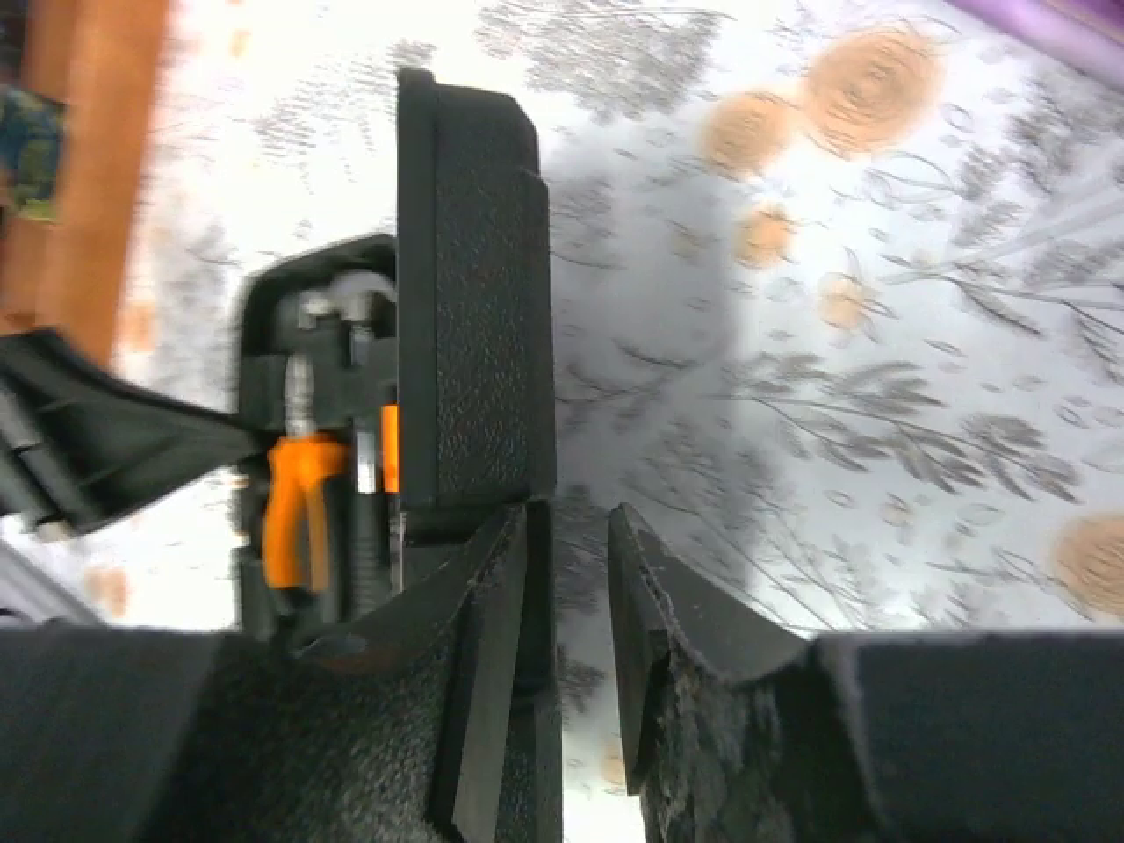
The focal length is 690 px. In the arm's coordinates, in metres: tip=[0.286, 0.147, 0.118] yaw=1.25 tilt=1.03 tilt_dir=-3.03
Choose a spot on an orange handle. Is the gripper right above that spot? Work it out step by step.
Orange handle: pixel (306, 461)
Going straight down, the gripper lands at: (754, 487)
Error right in the image ≈ -0.213 m
Error up in the image ≈ 0.007 m
Image right, in the arm's axes = (cos(yaw), sin(yaw)) = (cos(1.25), sin(1.25)) = (0.315, 0.949)
Image up, in the arm's axes = (-sin(yaw), cos(yaw)) = (-0.949, 0.315)
Move = error right · image right + error up · image up = -0.213 · (0.315, 0.949) + 0.007 · (-0.949, 0.315) = (-0.074, -0.200) m
New position = tip + move = (0.286, 0.147) + (-0.074, -0.200) = (0.212, -0.053) m
Length of the move = √((-0.074)² + (-0.200)²) = 0.213 m
Lined up (within 0.02 m)? 0.213 ≥ 0.02, so no
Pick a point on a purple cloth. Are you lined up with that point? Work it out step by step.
Purple cloth: pixel (1079, 34)
Going straight down, the gripper lands at: (754, 487)
Error right in the image ≈ 0.093 m
Error up in the image ≈ 0.125 m
Image right, in the arm's axes = (cos(yaw), sin(yaw)) = (cos(1.25), sin(1.25)) = (0.315, 0.949)
Image up, in the arm's axes = (-sin(yaw), cos(yaw)) = (-0.949, 0.315)
Move = error right · image right + error up · image up = 0.093 · (0.315, 0.949) + 0.125 · (-0.949, 0.315) = (-0.089, 0.128) m
New position = tip + move = (0.286, 0.147) + (-0.089, 0.128) = (0.197, 0.275) m
Length of the move = √((-0.089)² + 0.128²) = 0.156 m
Lined up (within 0.02 m)? 0.156 ≥ 0.02, so no
